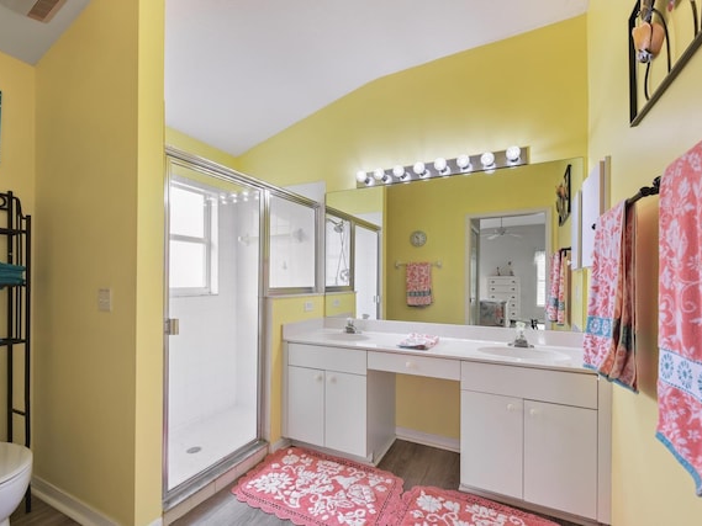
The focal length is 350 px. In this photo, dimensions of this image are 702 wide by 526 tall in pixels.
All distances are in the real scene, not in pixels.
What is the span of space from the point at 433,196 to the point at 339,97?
121 cm

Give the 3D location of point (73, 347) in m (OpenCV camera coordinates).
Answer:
(-1.45, 0.45, 1.80)

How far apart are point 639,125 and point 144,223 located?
6.57 ft

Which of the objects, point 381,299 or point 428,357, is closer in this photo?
point 428,357

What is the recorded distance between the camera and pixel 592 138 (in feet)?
6.56

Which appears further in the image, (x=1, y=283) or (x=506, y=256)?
(x=506, y=256)

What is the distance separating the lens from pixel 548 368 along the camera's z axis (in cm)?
175

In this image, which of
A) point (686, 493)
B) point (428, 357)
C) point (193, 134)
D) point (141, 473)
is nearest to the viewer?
point (686, 493)

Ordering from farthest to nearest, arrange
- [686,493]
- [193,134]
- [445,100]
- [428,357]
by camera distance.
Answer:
[193,134] → [445,100] → [428,357] → [686,493]

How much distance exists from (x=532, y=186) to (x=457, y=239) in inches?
22.9

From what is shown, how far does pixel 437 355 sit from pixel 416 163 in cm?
143

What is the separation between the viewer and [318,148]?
307 cm

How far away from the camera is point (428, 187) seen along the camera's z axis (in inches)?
102

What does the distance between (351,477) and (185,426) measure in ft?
4.24

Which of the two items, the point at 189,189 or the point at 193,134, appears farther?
the point at 193,134

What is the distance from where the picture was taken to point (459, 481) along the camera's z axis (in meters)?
2.10

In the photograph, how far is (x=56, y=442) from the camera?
6.16 feet

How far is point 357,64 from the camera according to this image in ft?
8.41

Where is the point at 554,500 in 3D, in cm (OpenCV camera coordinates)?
(101, 117, 173)

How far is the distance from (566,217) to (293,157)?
2.25 meters

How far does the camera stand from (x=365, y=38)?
7.56ft

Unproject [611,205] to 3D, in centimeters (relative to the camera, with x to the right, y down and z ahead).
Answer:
(119, -26, 159)

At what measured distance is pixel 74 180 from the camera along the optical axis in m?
1.80
